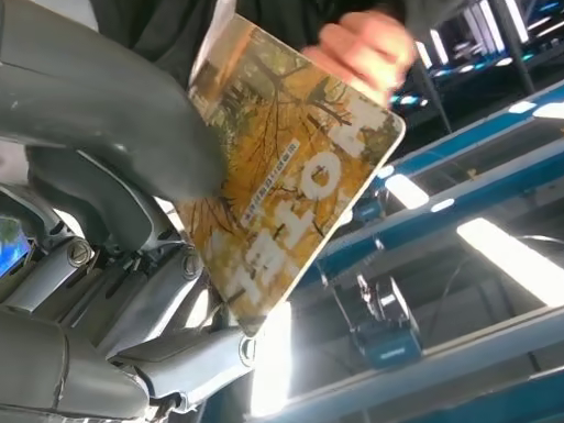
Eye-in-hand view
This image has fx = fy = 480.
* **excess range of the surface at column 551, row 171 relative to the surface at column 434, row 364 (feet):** 5
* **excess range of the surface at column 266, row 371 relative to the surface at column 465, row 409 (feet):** 2
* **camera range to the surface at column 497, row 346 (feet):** 8
